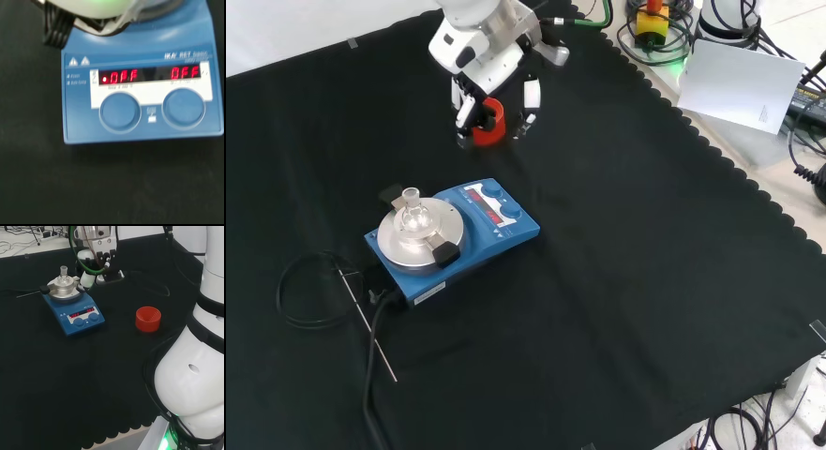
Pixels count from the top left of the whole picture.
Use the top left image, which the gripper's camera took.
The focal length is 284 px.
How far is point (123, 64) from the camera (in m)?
0.30
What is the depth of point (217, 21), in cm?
37.1
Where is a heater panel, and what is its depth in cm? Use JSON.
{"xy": [141, 125], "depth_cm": 27.9}
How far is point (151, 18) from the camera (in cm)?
30.9
